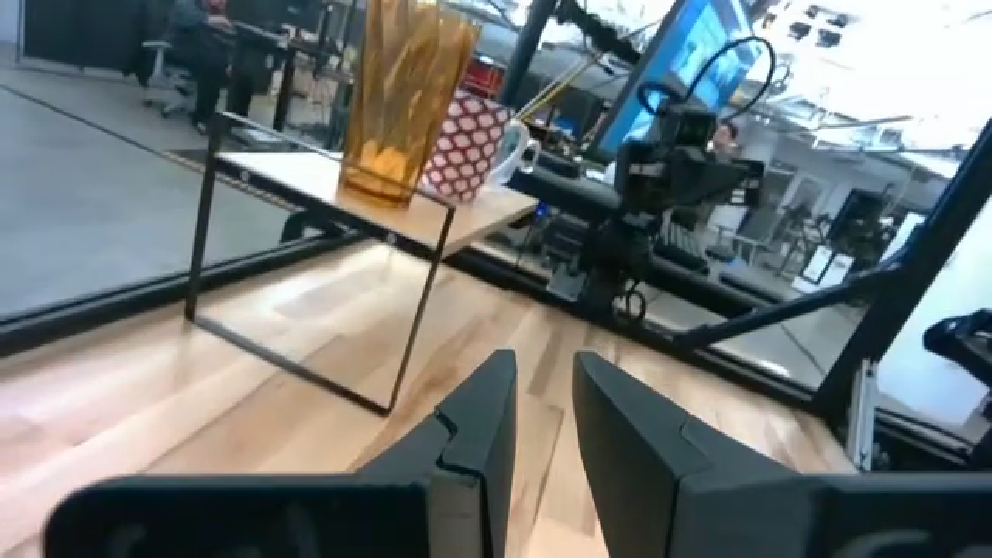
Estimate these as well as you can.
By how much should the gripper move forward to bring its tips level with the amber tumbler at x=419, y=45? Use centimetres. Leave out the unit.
30.4
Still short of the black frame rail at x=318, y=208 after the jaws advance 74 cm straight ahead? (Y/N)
N
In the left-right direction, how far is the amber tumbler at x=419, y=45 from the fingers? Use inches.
2.8 left
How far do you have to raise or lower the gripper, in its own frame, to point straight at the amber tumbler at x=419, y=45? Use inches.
3.7 up
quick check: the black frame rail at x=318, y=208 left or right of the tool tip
left
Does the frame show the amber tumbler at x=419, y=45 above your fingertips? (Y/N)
Y
